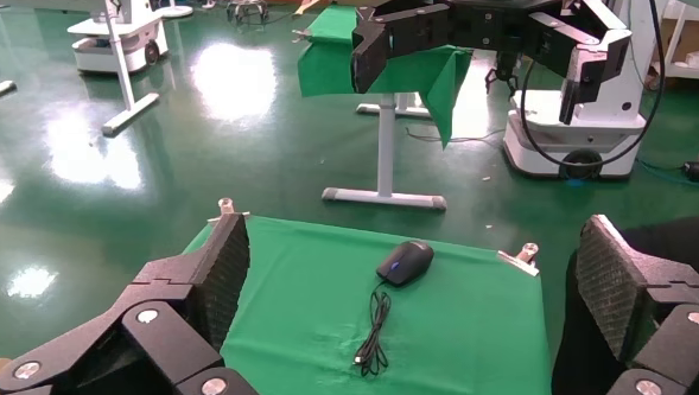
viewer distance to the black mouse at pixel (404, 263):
0.83 metres
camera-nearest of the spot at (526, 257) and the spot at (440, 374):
the spot at (440, 374)
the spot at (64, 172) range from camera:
2.74 metres
